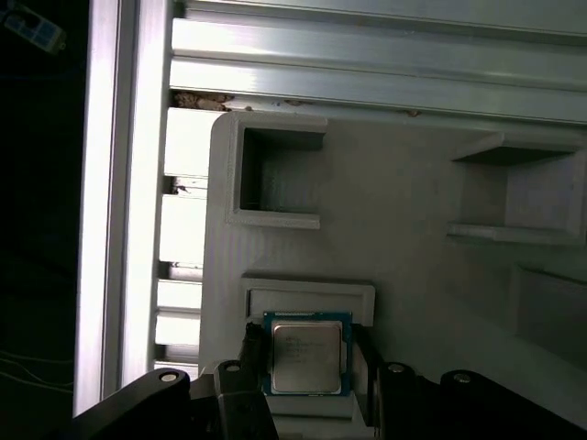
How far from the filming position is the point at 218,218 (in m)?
0.16

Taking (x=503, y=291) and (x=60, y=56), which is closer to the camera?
(x=503, y=291)

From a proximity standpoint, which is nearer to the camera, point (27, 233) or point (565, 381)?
point (565, 381)

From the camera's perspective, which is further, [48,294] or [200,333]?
[48,294]

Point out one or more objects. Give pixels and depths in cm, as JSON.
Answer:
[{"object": "grey holder", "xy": [404, 230], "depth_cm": 16.3}, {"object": "cpu", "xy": [307, 356], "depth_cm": 15.2}]

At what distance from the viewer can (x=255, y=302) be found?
6.12 inches

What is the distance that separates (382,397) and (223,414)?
0.04 m

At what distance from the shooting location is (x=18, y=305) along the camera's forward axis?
1.02 m

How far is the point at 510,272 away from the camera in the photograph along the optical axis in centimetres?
16.5

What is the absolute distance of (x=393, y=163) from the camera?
0.16 meters

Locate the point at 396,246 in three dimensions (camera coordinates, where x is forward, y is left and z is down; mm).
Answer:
(163, -47, 9)

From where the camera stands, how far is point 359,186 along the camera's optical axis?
0.16 m

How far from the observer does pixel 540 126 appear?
170 mm

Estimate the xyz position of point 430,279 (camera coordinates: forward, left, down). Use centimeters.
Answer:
(16.5, -6.3, 2.4)

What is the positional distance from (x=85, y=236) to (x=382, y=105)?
0.15 meters

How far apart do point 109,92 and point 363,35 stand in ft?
0.39

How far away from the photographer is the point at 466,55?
0.548 feet

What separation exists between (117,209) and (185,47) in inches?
3.20
